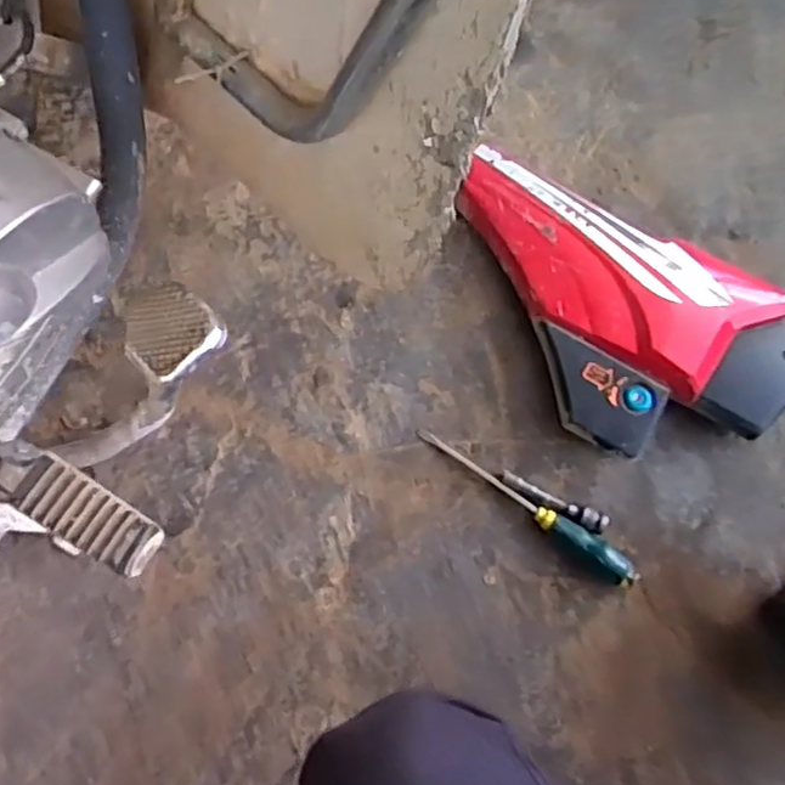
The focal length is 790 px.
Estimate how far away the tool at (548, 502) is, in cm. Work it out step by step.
Opposite edges: (499, 474), (607, 527)
Real size across the line of sight ~ 12.2 cm
Size in the image = sqrt((607 - 499)**2 + (527 - 474)**2) = 120 px
Distance from the camera = focal length * real size / size in the image = 790 * 12.2 / 120 = 80.3 cm
